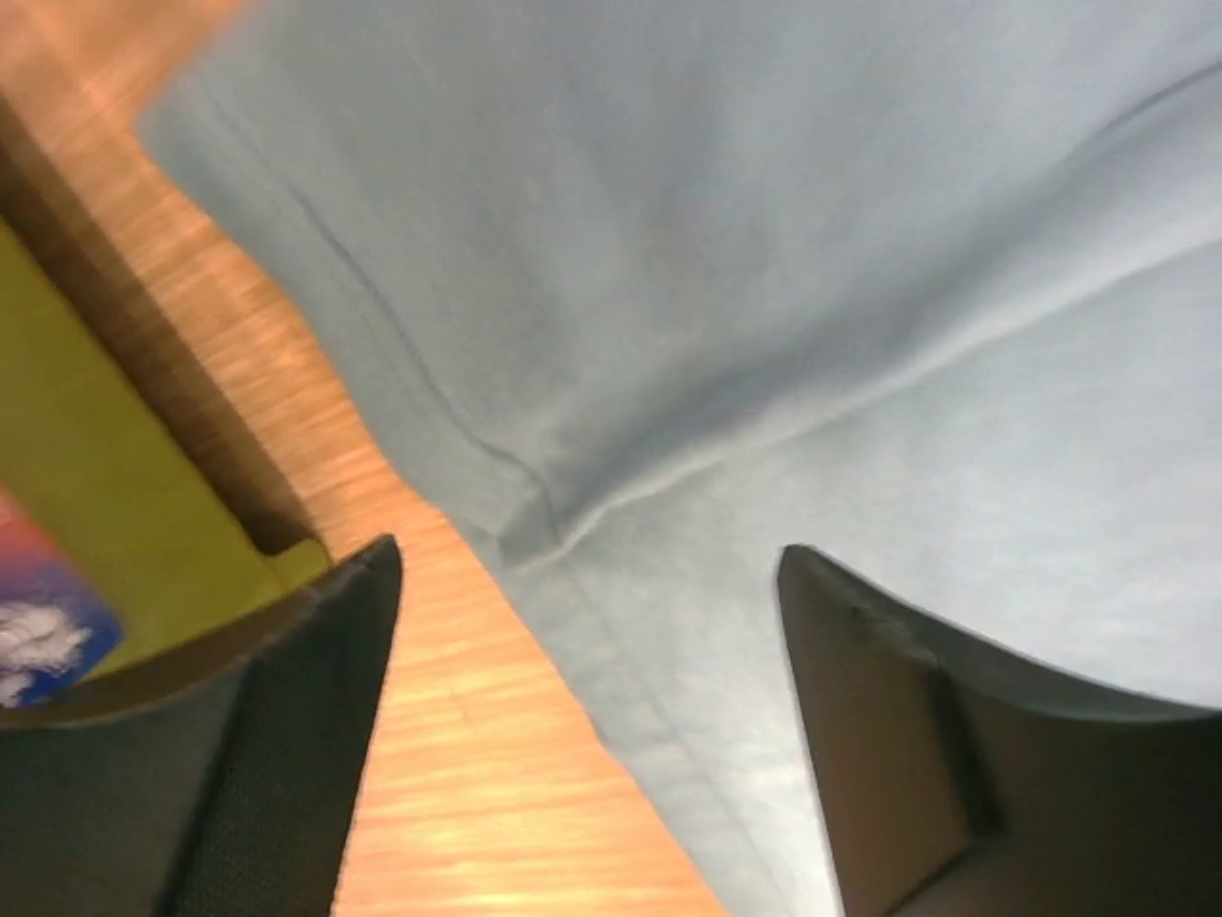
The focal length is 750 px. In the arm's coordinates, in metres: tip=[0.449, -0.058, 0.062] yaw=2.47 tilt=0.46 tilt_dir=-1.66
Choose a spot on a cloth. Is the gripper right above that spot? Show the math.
Cloth: pixel (684, 287)
Where the gripper would land: (644, 453)
Gap right in the picture ≈ 0.008 m
Gap up in the picture ≈ 0.042 m
Picture right, in the arm's axes = (cos(yaw), sin(yaw)) = (cos(2.47), sin(2.47)) = (-0.783, 0.622)
Picture up, in the arm's axes = (-sin(yaw), cos(yaw)) = (-0.622, -0.783)
Move = gap right × picture right + gap up × picture up = 0.008 × (-0.783, 0.622) + 0.042 × (-0.622, -0.783) = (-0.032, -0.028) m
Target = tip + move = (0.449, -0.058) + (-0.032, -0.028) = (0.417, -0.086) m
Length of the move = √((-0.032)² + (-0.028)²) = 0.043 m
Lined up (within 0.02 m)? 0.043 ≥ 0.02, so no
